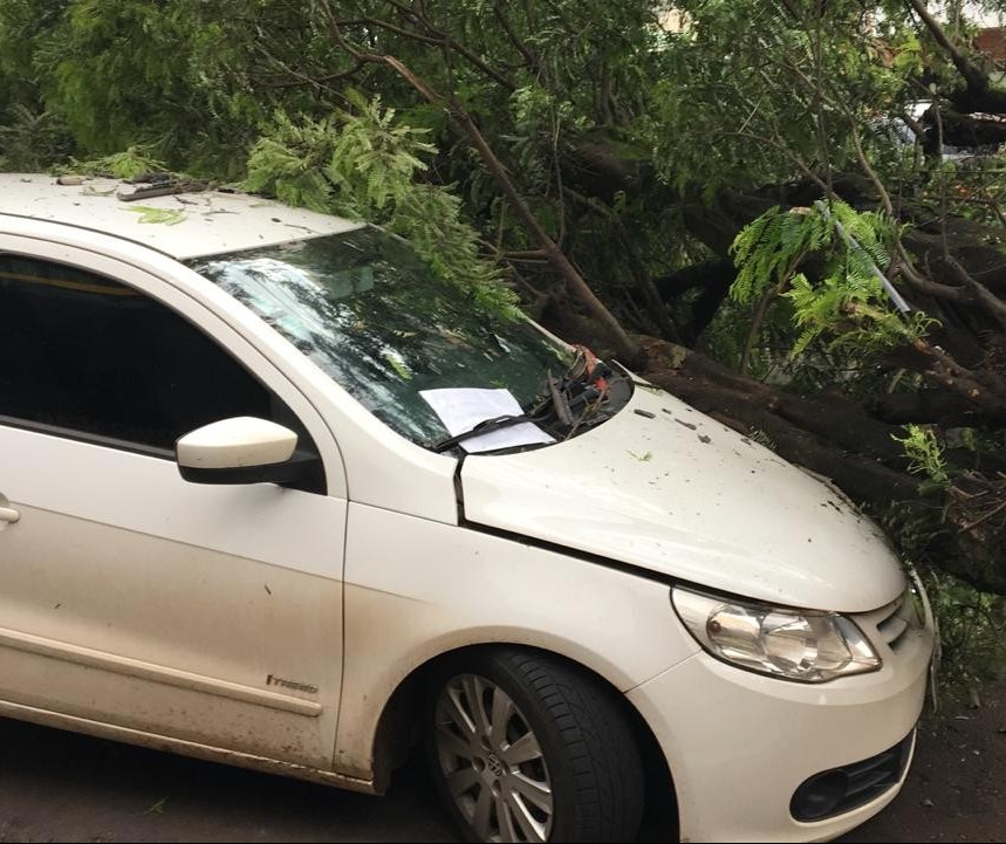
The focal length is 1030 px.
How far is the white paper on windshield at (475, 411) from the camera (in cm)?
288.3
